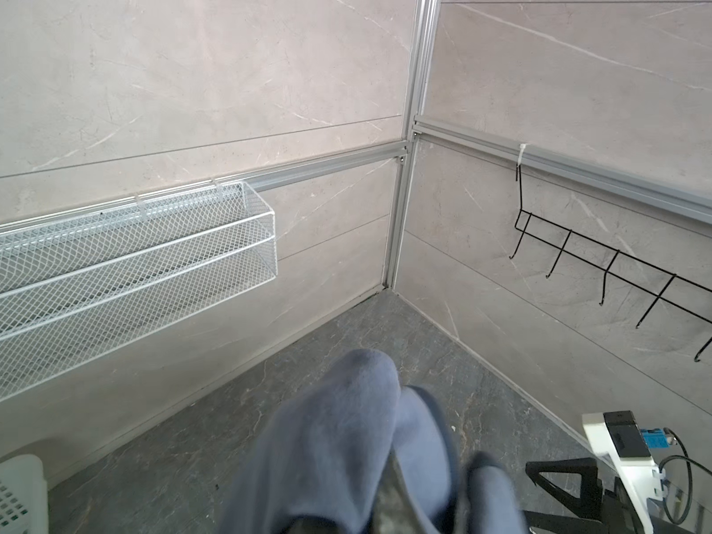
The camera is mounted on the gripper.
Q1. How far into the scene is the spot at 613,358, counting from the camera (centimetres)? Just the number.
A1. 58.5

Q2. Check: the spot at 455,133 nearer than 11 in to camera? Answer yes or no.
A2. no

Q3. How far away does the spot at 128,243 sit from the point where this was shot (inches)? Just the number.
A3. 17.2

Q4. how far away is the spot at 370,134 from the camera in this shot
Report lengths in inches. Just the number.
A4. 27.2

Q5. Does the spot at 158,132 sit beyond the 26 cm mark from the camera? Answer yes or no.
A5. yes

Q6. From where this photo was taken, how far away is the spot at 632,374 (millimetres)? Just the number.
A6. 572

